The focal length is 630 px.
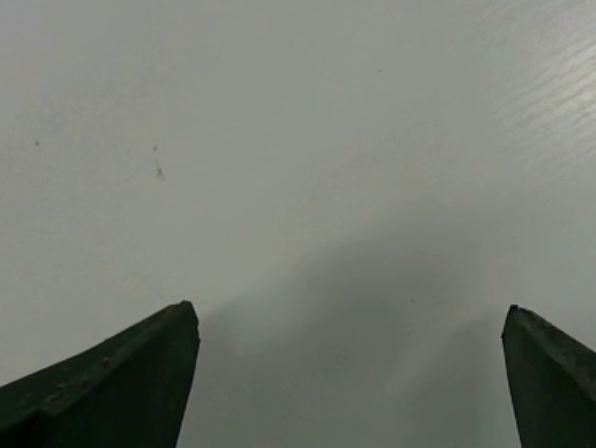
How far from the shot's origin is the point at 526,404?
0.12m

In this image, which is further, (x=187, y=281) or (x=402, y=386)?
(x=187, y=281)

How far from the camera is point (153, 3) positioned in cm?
19.9

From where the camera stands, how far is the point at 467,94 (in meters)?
0.17

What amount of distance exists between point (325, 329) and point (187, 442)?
61 millimetres

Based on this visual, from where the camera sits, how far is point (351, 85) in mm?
179

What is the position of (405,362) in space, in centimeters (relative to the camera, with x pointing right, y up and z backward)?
(3.1, -4.0, -17.9)

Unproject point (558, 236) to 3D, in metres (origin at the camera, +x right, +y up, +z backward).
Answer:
(0.071, -0.003, -0.162)

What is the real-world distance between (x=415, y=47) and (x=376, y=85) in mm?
15

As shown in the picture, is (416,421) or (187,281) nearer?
(416,421)

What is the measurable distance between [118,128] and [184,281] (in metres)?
0.05

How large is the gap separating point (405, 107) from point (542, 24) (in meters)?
0.04

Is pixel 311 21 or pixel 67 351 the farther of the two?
pixel 67 351

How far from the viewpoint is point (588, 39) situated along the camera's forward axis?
6.18 inches

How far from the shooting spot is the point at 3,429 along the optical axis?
81 millimetres

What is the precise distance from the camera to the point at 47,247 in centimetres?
21.7

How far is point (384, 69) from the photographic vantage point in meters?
0.18

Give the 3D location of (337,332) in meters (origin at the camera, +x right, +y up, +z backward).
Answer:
(0.012, -0.032, -0.185)

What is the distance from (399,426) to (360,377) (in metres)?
0.02

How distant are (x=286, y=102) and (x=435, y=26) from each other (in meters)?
0.05

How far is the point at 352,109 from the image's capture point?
0.18 meters
